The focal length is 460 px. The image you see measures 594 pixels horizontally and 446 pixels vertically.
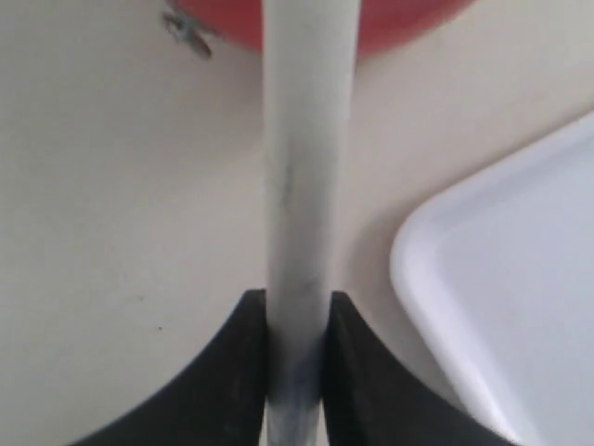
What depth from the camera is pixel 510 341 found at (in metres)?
0.187

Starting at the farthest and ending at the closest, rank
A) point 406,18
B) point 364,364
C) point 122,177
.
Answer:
1. point 122,177
2. point 406,18
3. point 364,364

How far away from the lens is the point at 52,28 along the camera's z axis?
208 mm

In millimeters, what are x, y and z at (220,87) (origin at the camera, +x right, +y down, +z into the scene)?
(-33, -49, 198)

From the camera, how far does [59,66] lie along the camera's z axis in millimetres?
208

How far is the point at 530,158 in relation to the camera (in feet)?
0.569

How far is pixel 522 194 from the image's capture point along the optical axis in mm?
181

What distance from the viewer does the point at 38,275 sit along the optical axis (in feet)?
0.714

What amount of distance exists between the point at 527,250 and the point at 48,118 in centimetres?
21.4

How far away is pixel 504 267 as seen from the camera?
0.605ft

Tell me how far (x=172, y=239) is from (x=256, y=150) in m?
0.056

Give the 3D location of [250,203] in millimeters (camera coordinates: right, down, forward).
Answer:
(-20, 1, 200)

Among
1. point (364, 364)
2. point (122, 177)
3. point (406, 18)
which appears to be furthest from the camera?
point (122, 177)

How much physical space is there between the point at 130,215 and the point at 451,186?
5.55 inches

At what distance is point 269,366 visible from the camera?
9.5 centimetres

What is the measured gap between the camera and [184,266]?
20.6 cm

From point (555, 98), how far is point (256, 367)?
0.525 ft

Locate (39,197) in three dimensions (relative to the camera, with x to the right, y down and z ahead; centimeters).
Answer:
(-11.9, -0.2, 21.4)

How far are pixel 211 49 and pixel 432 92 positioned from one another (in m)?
0.095

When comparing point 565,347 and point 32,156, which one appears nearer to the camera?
point 565,347

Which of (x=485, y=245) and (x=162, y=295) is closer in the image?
(x=485, y=245)

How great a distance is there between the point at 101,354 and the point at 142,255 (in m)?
0.052

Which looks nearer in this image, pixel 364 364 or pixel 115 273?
pixel 364 364
